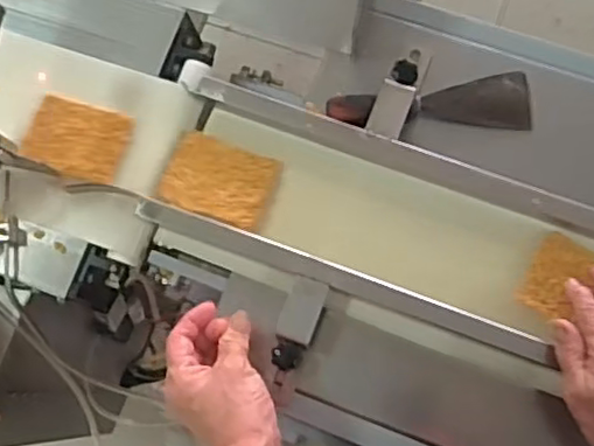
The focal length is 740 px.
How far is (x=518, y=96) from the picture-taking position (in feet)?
2.118

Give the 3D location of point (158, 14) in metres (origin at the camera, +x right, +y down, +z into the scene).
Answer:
(-0.133, -0.200, 0.715)

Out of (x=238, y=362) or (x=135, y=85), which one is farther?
(x=135, y=85)

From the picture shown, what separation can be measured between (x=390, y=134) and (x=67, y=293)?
32.2cm

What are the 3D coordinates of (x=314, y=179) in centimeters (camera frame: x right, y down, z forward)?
(1.6, -3.9, 65.8)

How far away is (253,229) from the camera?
643mm

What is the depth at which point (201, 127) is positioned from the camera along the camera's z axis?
0.695 metres

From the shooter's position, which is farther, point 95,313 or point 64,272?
point 95,313

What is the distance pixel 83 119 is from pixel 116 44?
8.7cm

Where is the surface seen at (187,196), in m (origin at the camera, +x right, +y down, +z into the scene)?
(-0.096, -0.023, 0.655)

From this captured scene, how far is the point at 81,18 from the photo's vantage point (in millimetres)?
733

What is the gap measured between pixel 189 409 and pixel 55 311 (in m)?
0.413

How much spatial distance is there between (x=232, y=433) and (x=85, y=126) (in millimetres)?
318

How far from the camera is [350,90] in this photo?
2.216ft

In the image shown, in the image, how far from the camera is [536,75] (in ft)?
2.166

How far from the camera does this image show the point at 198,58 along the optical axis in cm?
71.2

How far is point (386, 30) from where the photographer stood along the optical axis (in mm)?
689

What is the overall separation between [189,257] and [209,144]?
0.103m

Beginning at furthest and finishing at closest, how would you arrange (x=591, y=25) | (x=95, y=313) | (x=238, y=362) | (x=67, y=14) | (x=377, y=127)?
(x=591, y=25)
(x=95, y=313)
(x=67, y=14)
(x=377, y=127)
(x=238, y=362)

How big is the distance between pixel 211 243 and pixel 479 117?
0.856 ft

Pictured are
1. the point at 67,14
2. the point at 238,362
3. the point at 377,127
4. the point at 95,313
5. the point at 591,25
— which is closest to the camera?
the point at 238,362

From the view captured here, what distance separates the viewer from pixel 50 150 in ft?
2.242

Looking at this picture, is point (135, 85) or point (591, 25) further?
point (591, 25)
